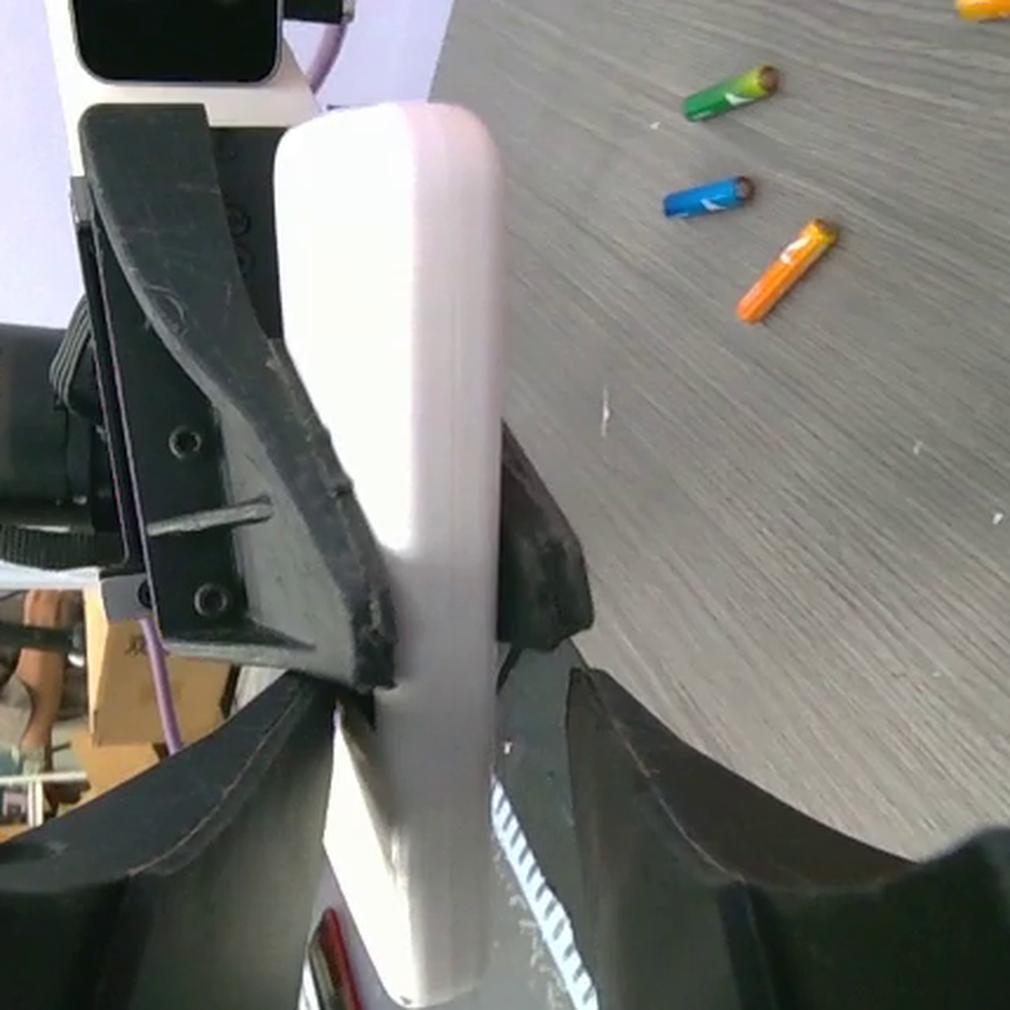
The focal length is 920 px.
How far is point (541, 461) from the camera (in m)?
0.477
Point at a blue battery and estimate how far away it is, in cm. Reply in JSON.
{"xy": [726, 193], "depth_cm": 34.2}
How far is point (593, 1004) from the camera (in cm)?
10.2
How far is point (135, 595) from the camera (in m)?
0.181
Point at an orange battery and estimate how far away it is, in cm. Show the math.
Position in the image: (820, 233)
Opposite edges: (744, 317), (829, 224)
Apparent size = √((829 − 744)² + (317 − 224)²) = 126 px
True size ≈ 4.3 cm
Distance from the camera = focal length × true size ÷ apparent size = 920 × 4.3 ÷ 126 = 31.4 cm
